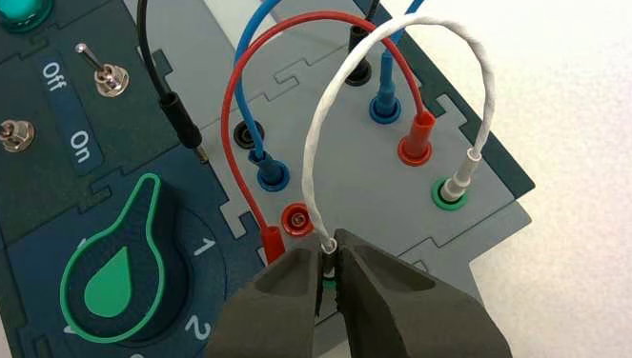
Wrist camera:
[request] I want to know how far the red socket at (x=298, y=221) is from the camera. Give it in mm. Just the number.
[reply] 159
[request] Depth of the loose red plug at (x=273, y=241) from the viewer? Give it in mm. Just the number.
[reply] 151
[request] Give me the depth of the green knob at (x=117, y=271). Give it in mm. Just the number.
[reply] 144
